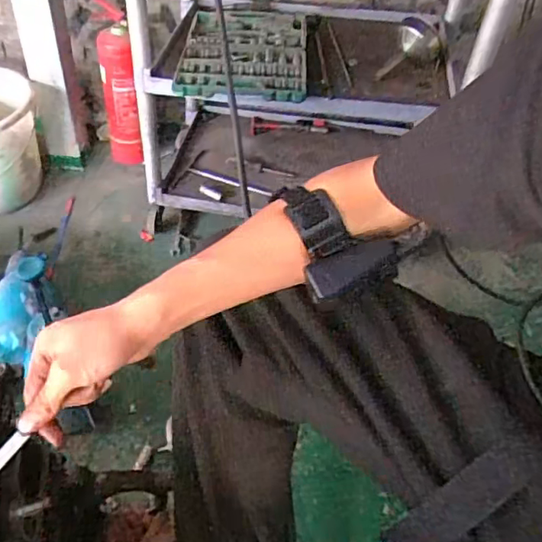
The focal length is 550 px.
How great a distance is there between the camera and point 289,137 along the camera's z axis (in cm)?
165.5

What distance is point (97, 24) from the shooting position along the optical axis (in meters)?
1.480

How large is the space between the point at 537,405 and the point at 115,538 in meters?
0.502

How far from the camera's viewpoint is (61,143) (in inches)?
64.22

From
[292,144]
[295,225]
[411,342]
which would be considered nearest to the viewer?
[295,225]

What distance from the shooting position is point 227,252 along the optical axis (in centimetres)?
44.0

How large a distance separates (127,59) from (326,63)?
1.950 ft

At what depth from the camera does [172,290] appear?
421 millimetres

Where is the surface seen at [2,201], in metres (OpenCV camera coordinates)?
(-0.744, -0.189, 1.430)

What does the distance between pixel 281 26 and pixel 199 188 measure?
47.0 cm

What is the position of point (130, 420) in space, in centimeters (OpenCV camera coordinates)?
(-27.1, 28.2, 106.8)

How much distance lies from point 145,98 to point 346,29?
582 mm

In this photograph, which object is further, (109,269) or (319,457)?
(109,269)

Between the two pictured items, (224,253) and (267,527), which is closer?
(224,253)

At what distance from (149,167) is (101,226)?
0.284 m

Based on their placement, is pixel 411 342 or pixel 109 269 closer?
pixel 411 342

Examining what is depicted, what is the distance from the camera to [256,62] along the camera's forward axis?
3.892ft

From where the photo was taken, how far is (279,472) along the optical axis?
60.5cm

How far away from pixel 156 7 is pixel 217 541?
4.875ft

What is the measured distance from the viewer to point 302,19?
1.387 metres

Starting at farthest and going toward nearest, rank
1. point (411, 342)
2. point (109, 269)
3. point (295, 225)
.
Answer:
point (109, 269)
point (411, 342)
point (295, 225)

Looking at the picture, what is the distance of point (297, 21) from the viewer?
4.517 feet

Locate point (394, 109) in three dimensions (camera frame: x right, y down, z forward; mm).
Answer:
(260, -347, 1174)
